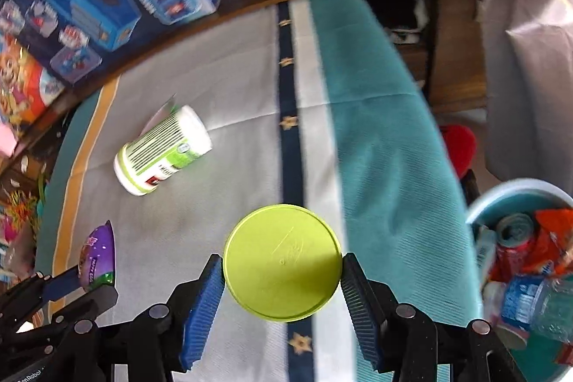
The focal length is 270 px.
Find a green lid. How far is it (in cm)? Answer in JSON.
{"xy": [283, 258], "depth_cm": 11.7}
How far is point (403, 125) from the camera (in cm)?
20.1
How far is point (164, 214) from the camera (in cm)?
24.5
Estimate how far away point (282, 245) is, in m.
0.119
